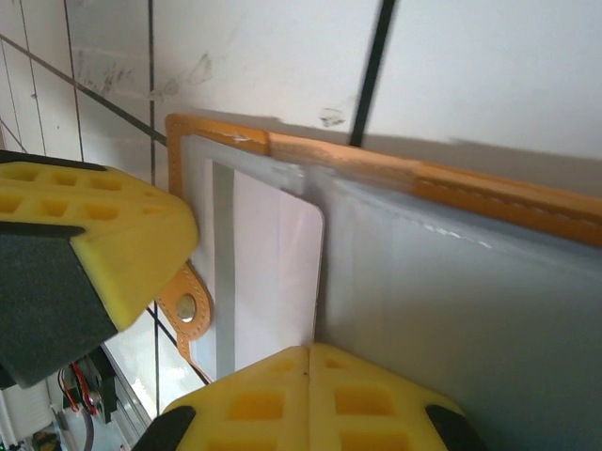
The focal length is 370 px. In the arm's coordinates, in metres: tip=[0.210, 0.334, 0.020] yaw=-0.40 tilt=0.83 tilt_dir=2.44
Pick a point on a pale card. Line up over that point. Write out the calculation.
Pale card: at (274, 272)
Going straight down, the gripper lands at: (335, 350)
Gap right in the image ≈ -0.013 m
Gap up in the image ≈ 0.021 m
Image right, in the arm's axes = (cos(yaw), sin(yaw)) = (cos(-0.40), sin(-0.40)) = (0.921, -0.389)
Image up, in the arm's axes = (-sin(yaw), cos(yaw)) = (0.389, 0.921)
Move = gap right × image right + gap up × image up = -0.013 × (0.921, -0.389) + 0.021 × (0.389, 0.921) = (-0.004, 0.024) m
Target = tip + move = (0.210, 0.334) + (-0.004, 0.024) = (0.206, 0.358) m
Length of the move = √((-0.004)² + 0.024²) = 0.024 m
Lined up to begin with (within 0.02 m)? 0.024 ≥ 0.02, so no
